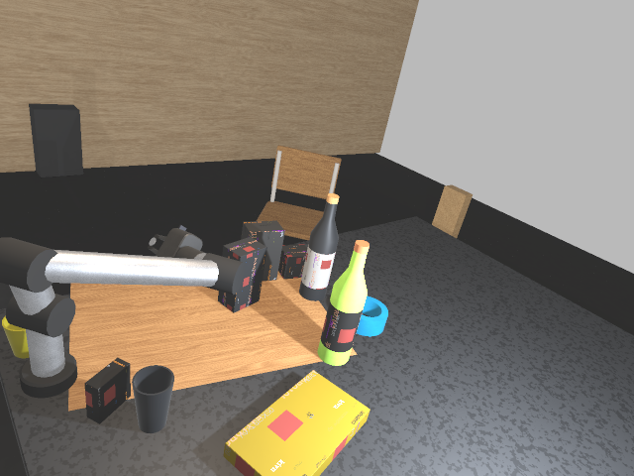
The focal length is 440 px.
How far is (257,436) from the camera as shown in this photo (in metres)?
0.769

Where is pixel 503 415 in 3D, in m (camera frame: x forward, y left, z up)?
(0.974, -0.411, -0.390)

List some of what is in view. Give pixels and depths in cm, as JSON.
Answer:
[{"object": "bottle", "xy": [320, 254], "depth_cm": 115.3}, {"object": "box", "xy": [108, 390], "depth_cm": 76.3}, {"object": "cup", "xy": [153, 404], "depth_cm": 73.4}]

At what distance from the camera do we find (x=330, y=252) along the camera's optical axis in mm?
1157

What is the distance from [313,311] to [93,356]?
0.527 m

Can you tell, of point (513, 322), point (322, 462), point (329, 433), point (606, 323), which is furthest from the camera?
point (606, 323)

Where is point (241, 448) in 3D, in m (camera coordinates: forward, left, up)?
(0.743, 0.127, -0.354)

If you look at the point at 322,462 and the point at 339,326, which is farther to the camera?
the point at 339,326

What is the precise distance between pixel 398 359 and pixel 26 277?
79.1cm

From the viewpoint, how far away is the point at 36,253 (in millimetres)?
664

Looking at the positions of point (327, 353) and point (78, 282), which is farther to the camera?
point (327, 353)

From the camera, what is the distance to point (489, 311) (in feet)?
4.407

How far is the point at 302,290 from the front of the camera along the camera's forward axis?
1.222 meters

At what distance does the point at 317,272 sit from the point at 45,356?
2.087 ft

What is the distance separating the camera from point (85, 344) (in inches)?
36.57

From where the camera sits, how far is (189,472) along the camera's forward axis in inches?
28.63

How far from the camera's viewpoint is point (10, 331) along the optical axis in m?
0.826

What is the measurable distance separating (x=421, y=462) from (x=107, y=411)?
579 millimetres
